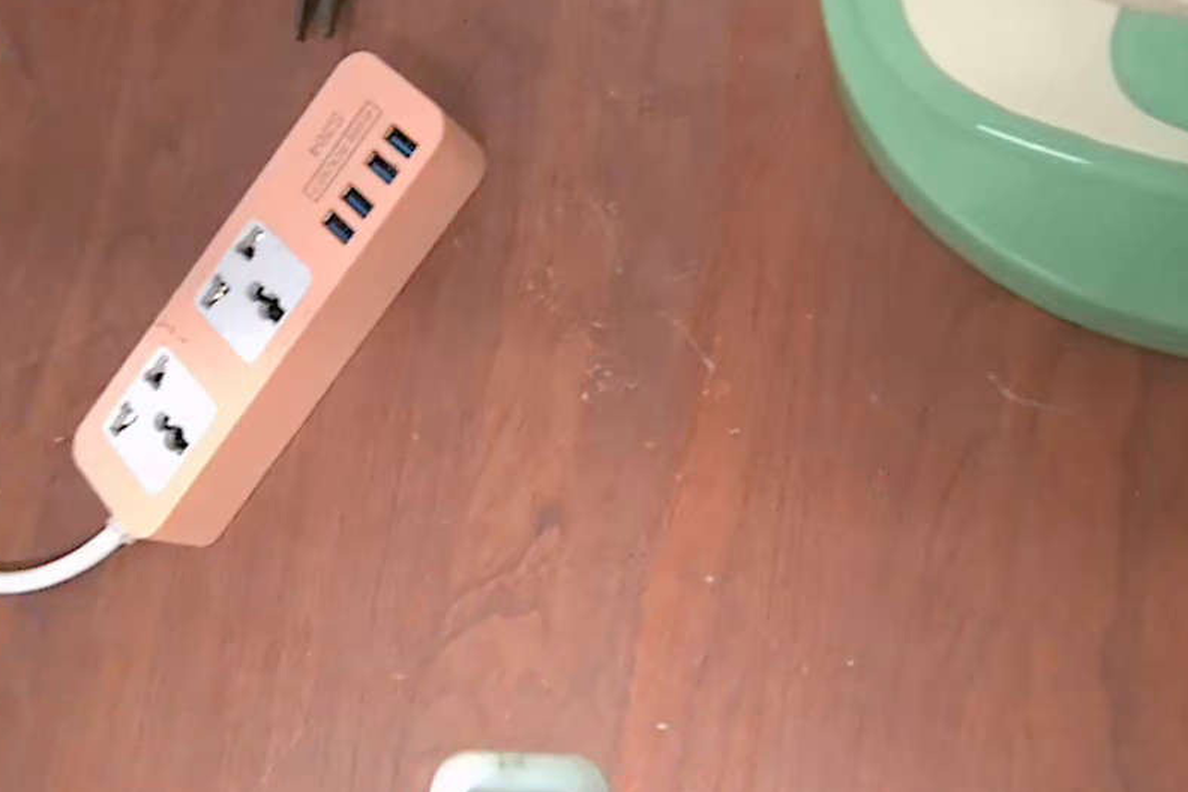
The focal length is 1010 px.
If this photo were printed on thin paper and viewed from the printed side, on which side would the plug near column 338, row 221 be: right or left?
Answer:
left
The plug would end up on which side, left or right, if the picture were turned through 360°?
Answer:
left
